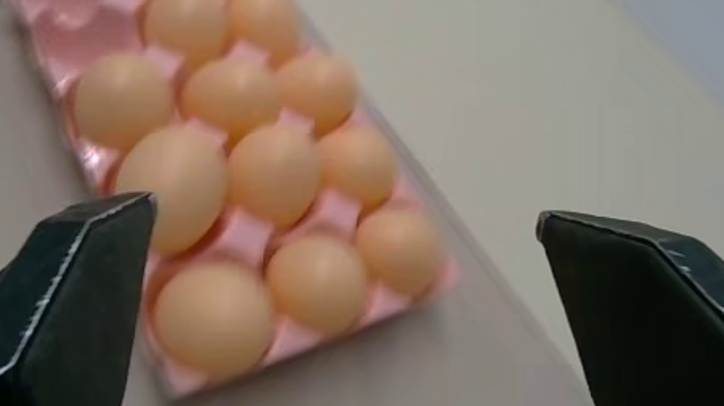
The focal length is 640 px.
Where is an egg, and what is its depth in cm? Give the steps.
Position in the image: (177, 164)
Opposite edges: (145, 137), (208, 230)
Span in the image = sqrt((208 - 145)^2 + (230 - 137)^2) = 112 px
Real span ≈ 4.2 cm
Distance = focal length * real span / span in the image = 640 * 4.2 / 112 = 24.0 cm
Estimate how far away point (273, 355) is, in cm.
22.3
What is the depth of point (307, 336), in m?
0.234
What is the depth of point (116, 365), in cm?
8.1
